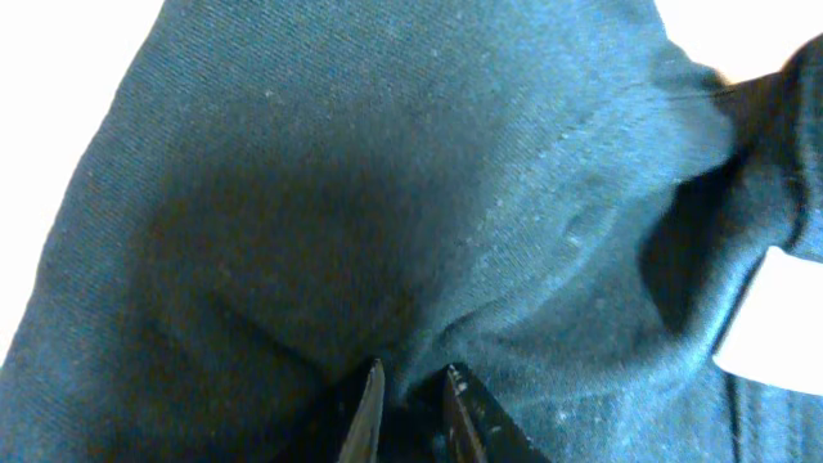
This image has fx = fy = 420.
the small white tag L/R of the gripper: right
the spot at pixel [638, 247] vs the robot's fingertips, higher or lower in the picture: higher
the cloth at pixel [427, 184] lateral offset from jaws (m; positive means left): -0.004
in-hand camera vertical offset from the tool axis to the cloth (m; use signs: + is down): -0.039
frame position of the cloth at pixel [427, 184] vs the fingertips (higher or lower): higher
